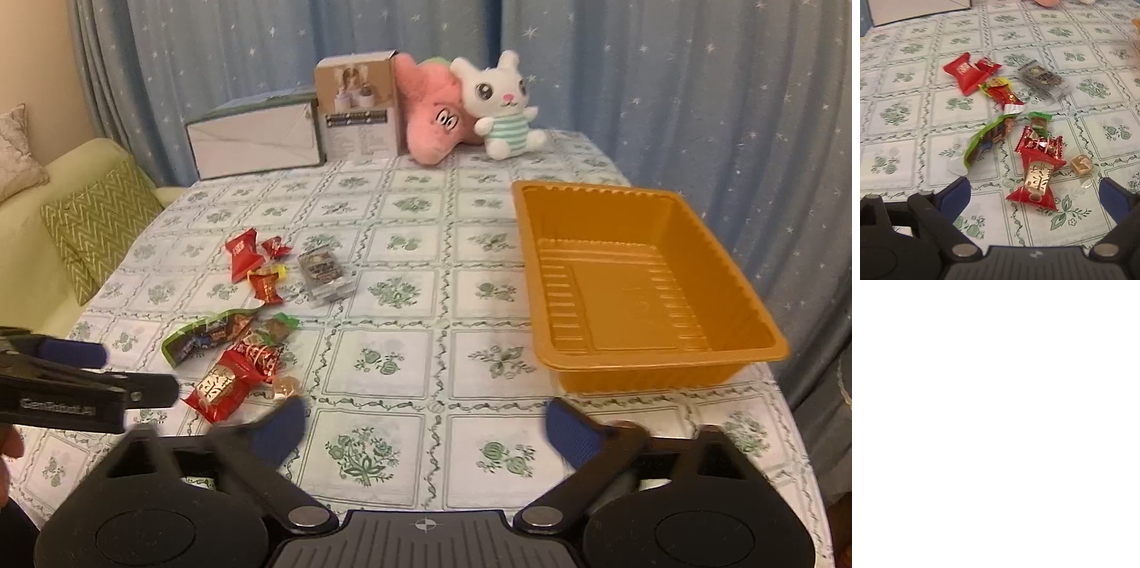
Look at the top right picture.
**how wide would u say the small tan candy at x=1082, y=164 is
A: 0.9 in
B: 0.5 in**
A

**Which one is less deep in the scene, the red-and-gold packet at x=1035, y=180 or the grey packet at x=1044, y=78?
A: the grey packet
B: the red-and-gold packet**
B

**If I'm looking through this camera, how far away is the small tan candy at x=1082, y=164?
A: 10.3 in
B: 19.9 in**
A

